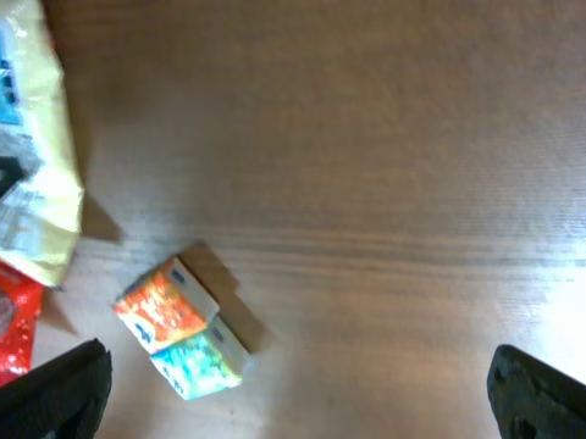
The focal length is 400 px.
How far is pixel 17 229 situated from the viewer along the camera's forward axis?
30.8 cm

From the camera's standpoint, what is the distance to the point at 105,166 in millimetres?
281

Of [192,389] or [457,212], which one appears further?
[192,389]

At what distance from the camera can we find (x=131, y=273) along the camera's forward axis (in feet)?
1.071

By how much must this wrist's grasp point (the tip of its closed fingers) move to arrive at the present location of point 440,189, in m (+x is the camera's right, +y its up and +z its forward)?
(0.079, 0.051, 0.119)

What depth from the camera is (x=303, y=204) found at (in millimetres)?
246

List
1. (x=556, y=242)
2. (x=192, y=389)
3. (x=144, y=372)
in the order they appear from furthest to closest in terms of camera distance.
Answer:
(x=144, y=372) > (x=192, y=389) > (x=556, y=242)

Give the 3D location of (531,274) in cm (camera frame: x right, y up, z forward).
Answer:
(13.5, -3.1, 22.0)

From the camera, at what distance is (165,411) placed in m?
0.411

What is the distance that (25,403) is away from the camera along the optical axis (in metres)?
0.067

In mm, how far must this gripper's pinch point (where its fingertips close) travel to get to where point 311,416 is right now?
281

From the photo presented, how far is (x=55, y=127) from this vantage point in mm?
268

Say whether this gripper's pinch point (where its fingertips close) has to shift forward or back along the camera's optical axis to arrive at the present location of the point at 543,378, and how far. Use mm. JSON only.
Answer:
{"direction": "back", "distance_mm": 20}

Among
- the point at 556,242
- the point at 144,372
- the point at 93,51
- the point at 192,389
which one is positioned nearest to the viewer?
the point at 556,242

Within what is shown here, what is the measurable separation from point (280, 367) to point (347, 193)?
169 mm

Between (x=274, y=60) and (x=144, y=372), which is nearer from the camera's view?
(x=274, y=60)

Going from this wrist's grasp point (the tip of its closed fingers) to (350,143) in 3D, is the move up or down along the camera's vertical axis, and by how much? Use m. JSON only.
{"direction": "up", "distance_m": 0.077}

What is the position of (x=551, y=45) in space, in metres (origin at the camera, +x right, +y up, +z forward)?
(0.113, 0.076, 0.169)

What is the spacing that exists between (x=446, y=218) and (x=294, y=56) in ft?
0.397

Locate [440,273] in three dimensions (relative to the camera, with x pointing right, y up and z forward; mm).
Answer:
(89, -33, 238)

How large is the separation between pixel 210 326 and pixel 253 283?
52 millimetres

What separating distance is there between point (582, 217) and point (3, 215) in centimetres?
38.6

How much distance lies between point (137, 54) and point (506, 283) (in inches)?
10.02

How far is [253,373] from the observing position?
33.7 cm

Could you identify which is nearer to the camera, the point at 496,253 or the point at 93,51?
the point at 496,253

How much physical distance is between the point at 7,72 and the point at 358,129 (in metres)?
0.223

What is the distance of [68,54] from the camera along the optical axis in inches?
9.75
